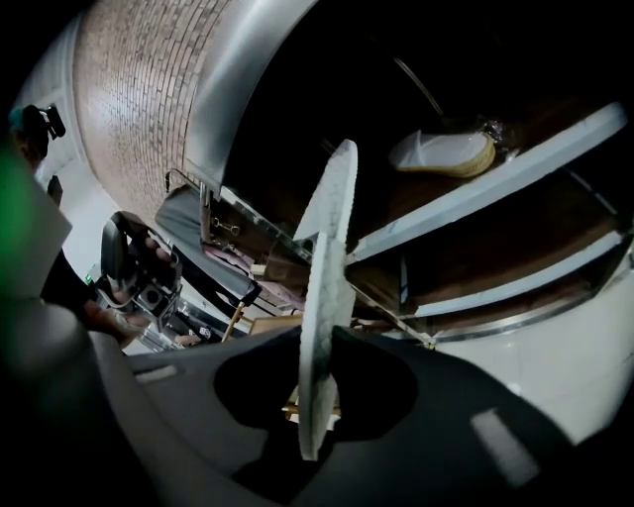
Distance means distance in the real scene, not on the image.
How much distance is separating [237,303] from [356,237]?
94.9 centimetres

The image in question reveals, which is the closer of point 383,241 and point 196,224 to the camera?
point 383,241

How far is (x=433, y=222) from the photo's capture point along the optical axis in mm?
160

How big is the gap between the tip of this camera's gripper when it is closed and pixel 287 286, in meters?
0.256

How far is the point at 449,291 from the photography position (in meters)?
0.315

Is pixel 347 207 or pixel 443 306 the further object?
pixel 443 306

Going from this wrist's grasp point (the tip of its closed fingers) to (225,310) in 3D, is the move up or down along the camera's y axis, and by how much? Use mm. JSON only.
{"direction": "down", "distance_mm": 313}

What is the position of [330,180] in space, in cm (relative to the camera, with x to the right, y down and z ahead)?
(1.0, -6.0, 11.5)

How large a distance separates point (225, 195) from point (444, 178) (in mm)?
324

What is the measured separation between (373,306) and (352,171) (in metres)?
0.306

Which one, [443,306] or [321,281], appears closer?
[321,281]

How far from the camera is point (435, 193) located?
0.551 feet

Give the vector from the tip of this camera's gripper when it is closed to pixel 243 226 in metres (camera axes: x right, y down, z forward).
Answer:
(-0.152, -0.111, 0.188)

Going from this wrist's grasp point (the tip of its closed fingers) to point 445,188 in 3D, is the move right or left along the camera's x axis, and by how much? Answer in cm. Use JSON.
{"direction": "right", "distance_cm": 17.6}

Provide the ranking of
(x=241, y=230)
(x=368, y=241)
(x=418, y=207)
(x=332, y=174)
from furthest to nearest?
(x=241, y=230)
(x=368, y=241)
(x=418, y=207)
(x=332, y=174)

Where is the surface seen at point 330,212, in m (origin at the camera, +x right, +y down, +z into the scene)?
(0.009, -0.030, 0.106)

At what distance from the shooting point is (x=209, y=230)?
0.309 meters

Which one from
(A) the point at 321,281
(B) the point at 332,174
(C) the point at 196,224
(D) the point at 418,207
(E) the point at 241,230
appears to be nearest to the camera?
(A) the point at 321,281

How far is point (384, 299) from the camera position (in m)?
0.387

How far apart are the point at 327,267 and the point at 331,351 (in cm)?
5.9

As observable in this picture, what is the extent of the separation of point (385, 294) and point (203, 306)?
8.789ft

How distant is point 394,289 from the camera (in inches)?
17.02

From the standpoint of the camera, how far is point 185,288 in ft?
5.369

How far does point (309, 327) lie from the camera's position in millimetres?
87

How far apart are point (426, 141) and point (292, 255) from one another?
0.325 metres

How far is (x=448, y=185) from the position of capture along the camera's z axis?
152mm

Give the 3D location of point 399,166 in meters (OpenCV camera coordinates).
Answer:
(0.161, -0.172, 0.252)
